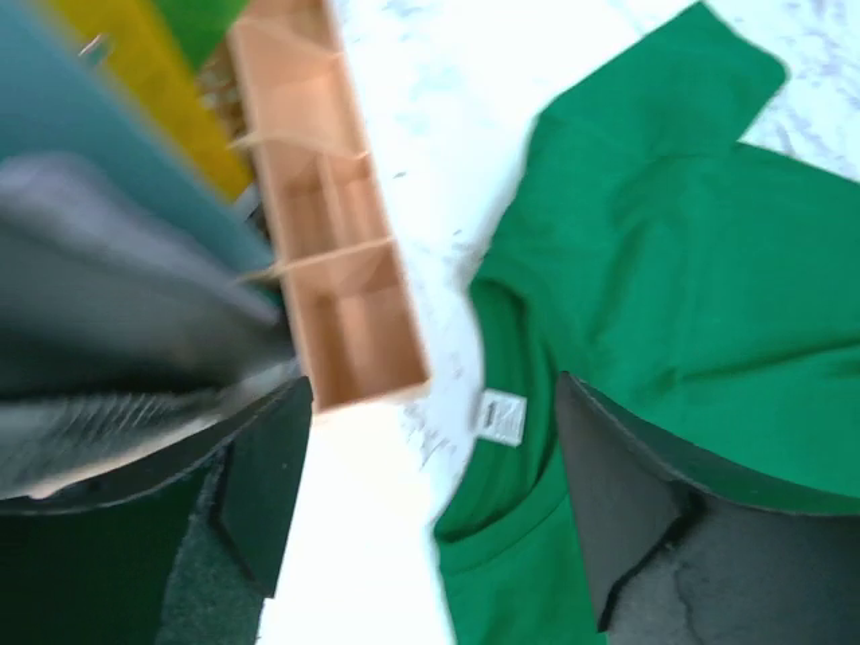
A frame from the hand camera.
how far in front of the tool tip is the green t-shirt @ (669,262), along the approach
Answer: 7.4 inches.
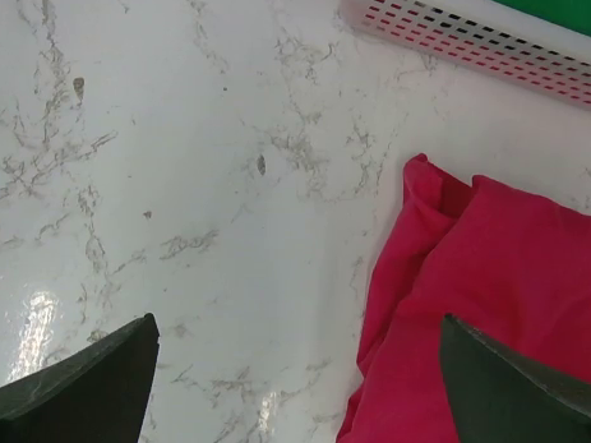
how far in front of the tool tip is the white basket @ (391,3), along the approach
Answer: 8.6 inches.
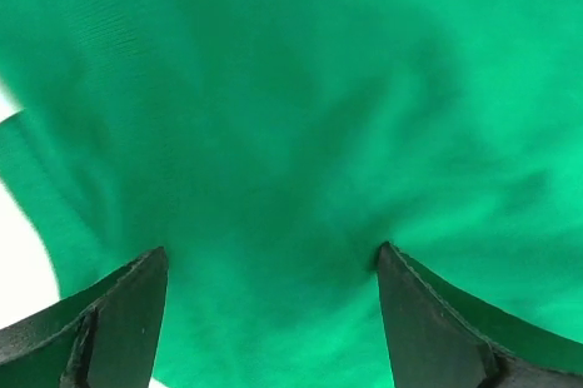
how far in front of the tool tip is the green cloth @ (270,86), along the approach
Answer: 0.9 inches.
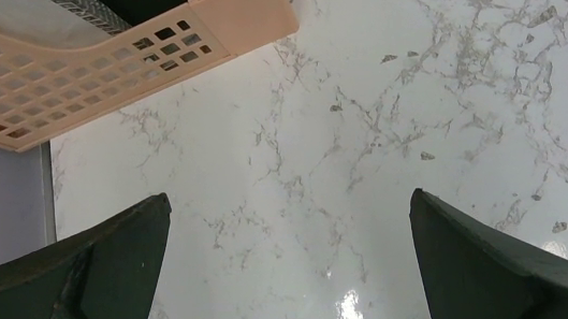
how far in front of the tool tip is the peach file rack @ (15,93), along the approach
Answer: 7.1 inches.
